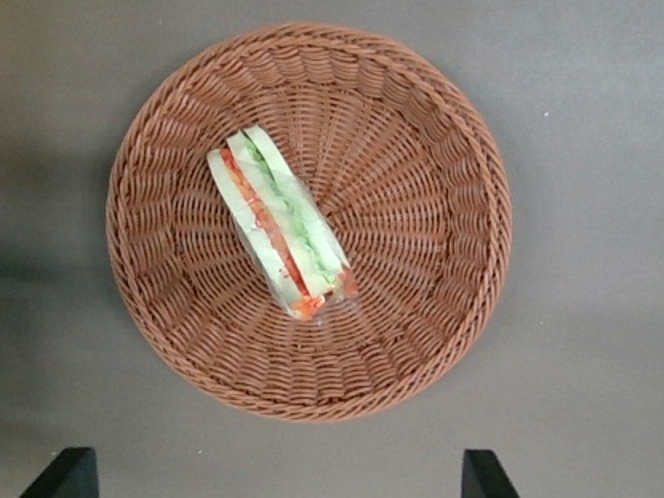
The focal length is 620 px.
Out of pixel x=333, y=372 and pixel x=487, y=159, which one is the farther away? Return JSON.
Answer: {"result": "pixel x=333, y=372"}
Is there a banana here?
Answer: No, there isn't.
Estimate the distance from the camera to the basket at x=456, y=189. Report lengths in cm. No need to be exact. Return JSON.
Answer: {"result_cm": 47}
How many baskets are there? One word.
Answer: One
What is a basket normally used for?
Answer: Holding or carrying things.
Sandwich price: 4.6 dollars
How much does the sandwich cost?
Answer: 4.6 dollars
